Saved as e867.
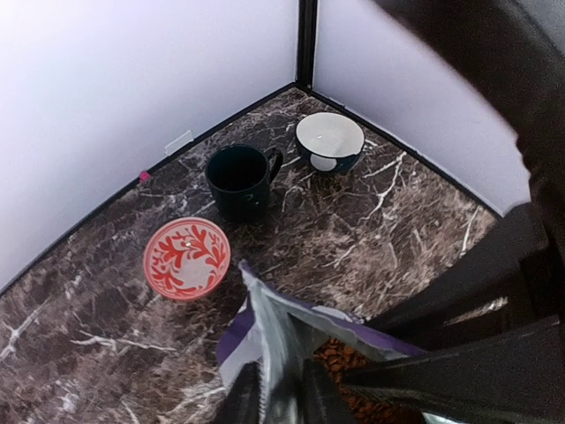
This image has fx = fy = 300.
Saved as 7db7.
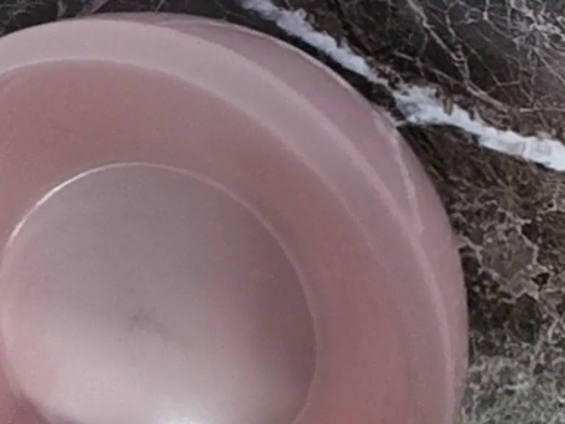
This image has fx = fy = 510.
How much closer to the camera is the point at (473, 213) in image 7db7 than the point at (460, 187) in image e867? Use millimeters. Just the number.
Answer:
392
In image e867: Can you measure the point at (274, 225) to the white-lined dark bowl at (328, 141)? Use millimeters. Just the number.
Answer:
161
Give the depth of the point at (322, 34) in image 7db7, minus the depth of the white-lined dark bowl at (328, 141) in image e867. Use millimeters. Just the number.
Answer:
-347
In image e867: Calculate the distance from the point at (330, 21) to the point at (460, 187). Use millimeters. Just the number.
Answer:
435
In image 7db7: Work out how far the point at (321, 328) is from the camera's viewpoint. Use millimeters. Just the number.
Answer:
119
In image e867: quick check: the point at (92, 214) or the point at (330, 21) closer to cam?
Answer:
point at (92, 214)
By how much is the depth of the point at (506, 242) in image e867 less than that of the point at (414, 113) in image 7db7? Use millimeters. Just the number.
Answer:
56
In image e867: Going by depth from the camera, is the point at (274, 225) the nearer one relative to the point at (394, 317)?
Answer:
No.
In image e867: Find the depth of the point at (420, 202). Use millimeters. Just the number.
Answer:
472
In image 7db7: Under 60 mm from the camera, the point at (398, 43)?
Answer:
No.
